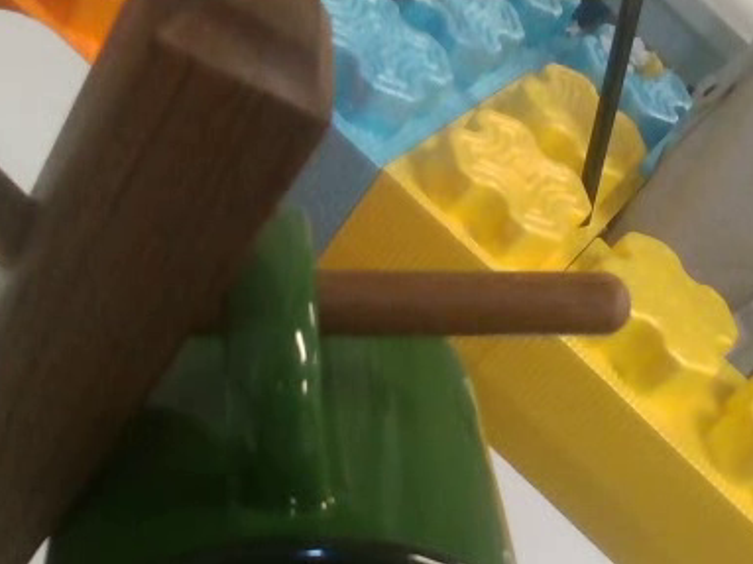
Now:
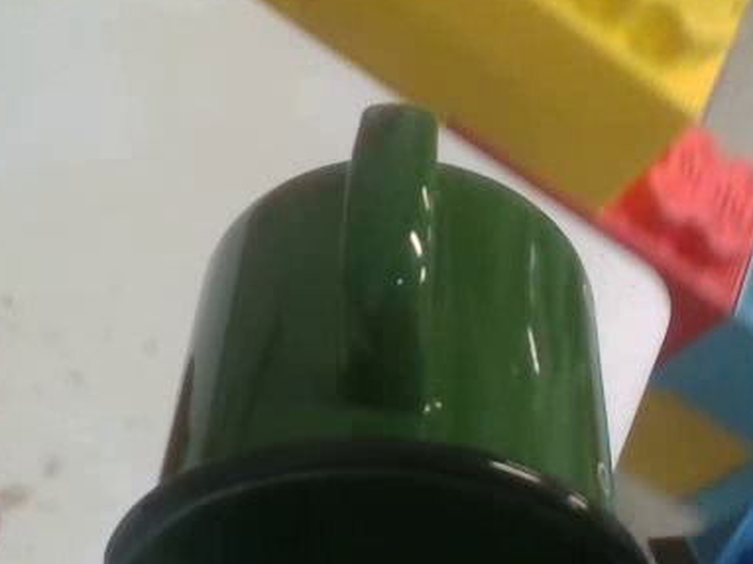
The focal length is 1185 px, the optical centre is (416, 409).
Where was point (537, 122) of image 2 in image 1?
[645, 563]
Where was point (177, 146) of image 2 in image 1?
hidden
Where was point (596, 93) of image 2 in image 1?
[716, 545]
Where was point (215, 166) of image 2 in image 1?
out of view
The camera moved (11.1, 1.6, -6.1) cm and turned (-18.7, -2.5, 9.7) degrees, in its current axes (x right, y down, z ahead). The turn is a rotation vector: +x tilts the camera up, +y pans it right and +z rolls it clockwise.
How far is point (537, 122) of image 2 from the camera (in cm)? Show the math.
Same point in image 1: (645, 563)
Lens distortion: small
Corrected for the turn = (645, 563) rotated by (18.7, 2.5, -9.7) degrees = (694, 127)
Shift in x = 694 - 537 = 157 px
Pixels from centre = 694 - 416 = 278 px
Depth = (focal length * move right - pixels from centre * move ahead) / shift = (1185 * 11.1 - 278 * (-6.1)) / 157 = (13153.5 - (-1695.8)) / 157 = 14849.3 / 157 = 94.6 cm
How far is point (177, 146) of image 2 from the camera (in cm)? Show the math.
Same point in image 1: hidden, so can't triangulate
Depth ~ 56.9 cm
